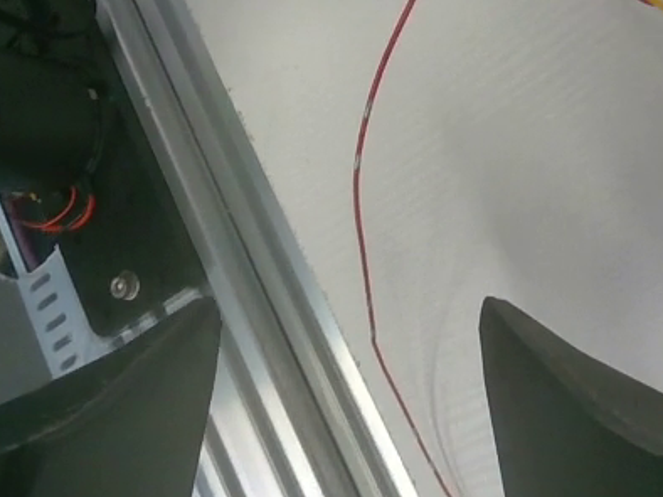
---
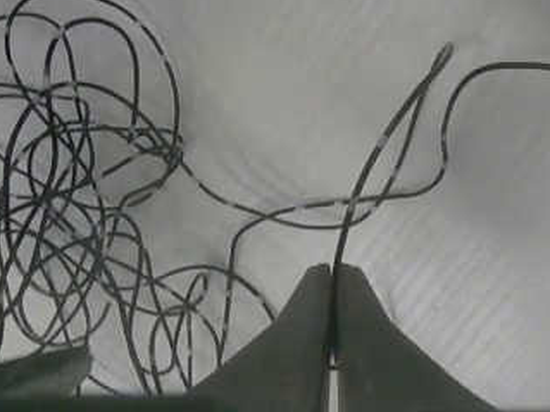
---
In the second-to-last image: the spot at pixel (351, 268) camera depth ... 26 centimetres.
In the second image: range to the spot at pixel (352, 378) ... 9 centimetres.
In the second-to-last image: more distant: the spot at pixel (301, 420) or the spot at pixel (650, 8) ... The spot at pixel (301, 420).
